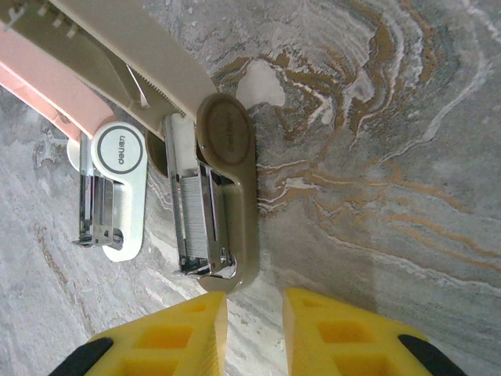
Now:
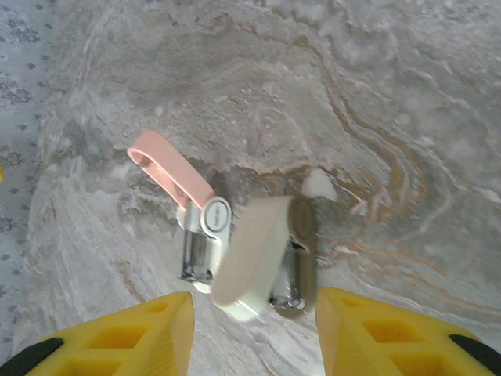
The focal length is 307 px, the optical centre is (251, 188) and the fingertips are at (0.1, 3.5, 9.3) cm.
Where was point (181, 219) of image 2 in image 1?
[74, 158]
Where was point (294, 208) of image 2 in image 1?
[209, 113]
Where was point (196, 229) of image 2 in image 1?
[93, 170]
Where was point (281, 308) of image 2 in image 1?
[207, 279]
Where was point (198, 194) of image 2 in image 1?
[86, 118]
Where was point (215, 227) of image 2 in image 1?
[120, 167]
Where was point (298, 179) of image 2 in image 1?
[231, 82]
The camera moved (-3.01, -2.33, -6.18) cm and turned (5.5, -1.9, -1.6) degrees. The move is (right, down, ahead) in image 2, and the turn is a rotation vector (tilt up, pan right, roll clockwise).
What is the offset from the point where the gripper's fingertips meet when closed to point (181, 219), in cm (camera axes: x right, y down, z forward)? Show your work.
Match in image 1: (74, 158)
Lens distortion: small
Without the rotation = (74, 158) rotated by (-5.5, 1.9, 1.6) degrees = (89, 183)
Disparity in x = 89 - 181 = -92 px
Pixels from centre = 89 - 251 = -162 px
Depth = (focal length × move right - pixels from centre × move ahead) / disparity = (307 × (-3.01) - (-162) × (-6.18)) / (-92) = (-924.07 - 1001.16) / (-92) = -1925.23 / (-92) = 20.9 cm
Right of the camera = (x - centre x) × depth / focal length = (181 - 251) × 20.9 / 307 = -4.8 cm
Down from the camera = (y - centre y) × depth / focal length = (219 - 188) × 20.9 / 307 = 2.1 cm
Offset = (right, down, depth) - fingertips = (-4.8, 2.1, 20.9) - (0.1, 3.5, 9.3) = (-4.9, -1.4, 11.6) cm
Between the fingers? no
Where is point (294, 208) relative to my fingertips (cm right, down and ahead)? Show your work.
Match in image 1: (209, 113)
Lens distortion: small
Without the rotation = (209, 113) rotated by (-5.5, 1.9, 1.6) degrees = (222, 143)
Disparity in x = 222 - 294 = -72 px
Pixels from centre = 222 - 251 = -29 px
Depth = (focal length × move right - pixels from centre × move ahead) / disparity = (307 × (-3.01) - (-29) × (-6.18)) / (-72) = (-924.07 - 179.22) / (-72) = -1103.29 / (-72) = 15.3 cm
Right of the camera = (x - centre x) × depth / focal length = (294 - 251) × 15.3 / 307 = 2.1 cm
Down from the camera = (y - centre y) × depth / focal length = (208 - 188) × 15.3 / 307 = 1.0 cm
Offset = (right, down, depth) - fingertips = (2.1, 1.0, 15.3) - (0.1, 3.5, 9.3) = (2.0, -2.5, 6.0) cm
Between the fingers? no
